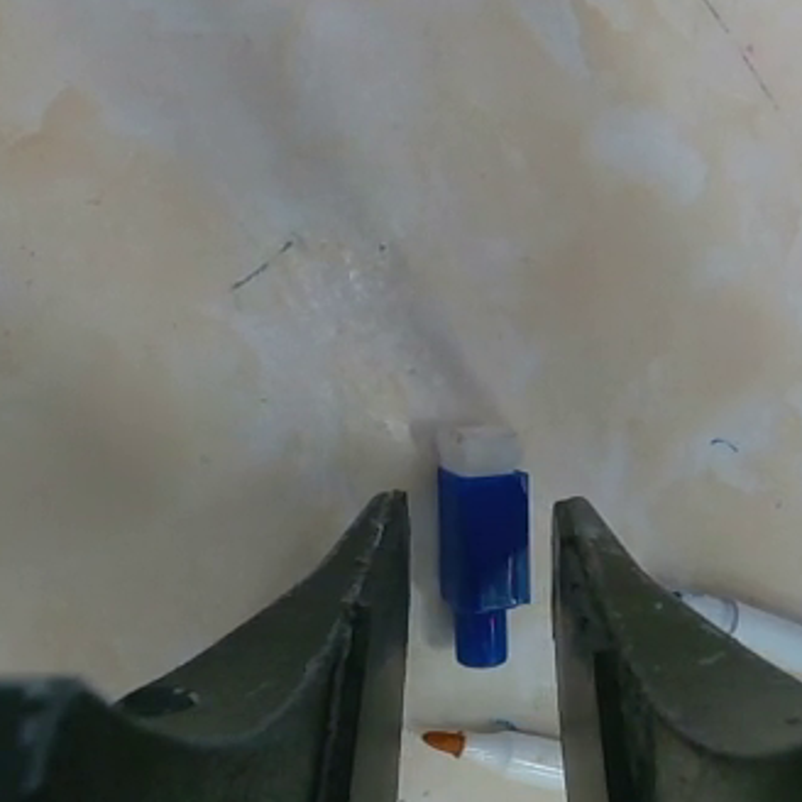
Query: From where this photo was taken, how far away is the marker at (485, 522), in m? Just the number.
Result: 0.16
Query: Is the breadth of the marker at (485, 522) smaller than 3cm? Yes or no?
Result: Yes
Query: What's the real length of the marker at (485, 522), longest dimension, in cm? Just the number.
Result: 4
